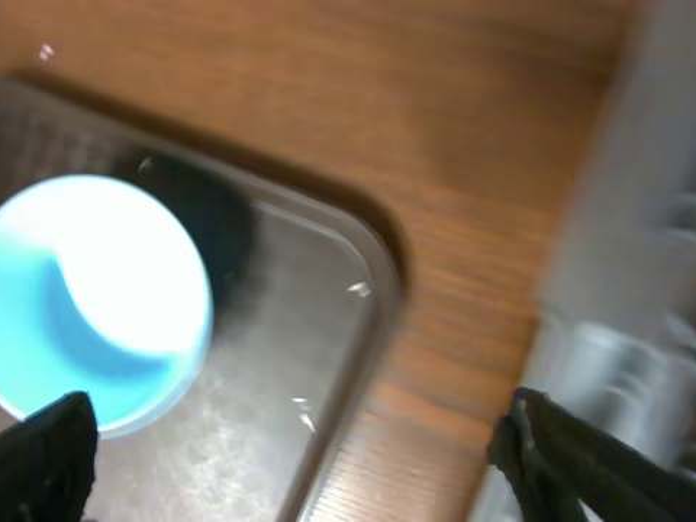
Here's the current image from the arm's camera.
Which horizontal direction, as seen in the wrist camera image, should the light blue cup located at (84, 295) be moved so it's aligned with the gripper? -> right
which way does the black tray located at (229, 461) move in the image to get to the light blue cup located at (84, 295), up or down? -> up
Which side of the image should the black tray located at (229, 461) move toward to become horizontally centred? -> right
